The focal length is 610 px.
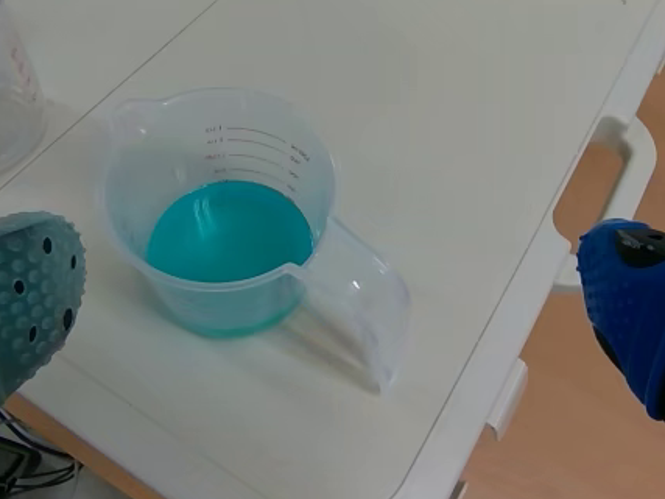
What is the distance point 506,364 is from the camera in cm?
31.8

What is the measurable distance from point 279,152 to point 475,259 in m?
0.131

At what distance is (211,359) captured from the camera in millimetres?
306

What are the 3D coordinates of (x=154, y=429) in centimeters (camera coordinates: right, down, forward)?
(-8.1, 8.2, 29.0)

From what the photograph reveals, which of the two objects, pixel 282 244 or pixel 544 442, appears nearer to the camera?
pixel 282 244

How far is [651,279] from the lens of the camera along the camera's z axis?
0.089 metres

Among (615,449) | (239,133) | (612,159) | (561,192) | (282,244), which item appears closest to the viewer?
(239,133)

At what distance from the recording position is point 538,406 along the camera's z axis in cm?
52.9

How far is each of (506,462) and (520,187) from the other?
264 mm

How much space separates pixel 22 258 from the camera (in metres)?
0.098

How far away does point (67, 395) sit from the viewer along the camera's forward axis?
0.963ft

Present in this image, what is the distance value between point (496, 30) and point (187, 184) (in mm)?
253

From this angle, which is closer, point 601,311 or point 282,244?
point 601,311

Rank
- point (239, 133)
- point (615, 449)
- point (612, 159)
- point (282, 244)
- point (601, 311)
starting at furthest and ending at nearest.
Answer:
point (615, 449), point (612, 159), point (282, 244), point (239, 133), point (601, 311)

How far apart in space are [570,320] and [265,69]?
0.368 metres

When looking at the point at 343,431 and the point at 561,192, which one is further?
the point at 561,192

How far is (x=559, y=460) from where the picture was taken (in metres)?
0.511

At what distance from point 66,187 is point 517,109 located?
0.276 m

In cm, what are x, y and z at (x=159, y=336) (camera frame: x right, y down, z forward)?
(-8.4, 4.2, 30.9)

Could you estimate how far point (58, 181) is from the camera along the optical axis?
34.2 centimetres

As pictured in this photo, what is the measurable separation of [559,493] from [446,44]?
0.375 meters

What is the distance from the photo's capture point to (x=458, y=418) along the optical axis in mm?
302

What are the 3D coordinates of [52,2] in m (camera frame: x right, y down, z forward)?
(-0.178, -0.158, 0.396)
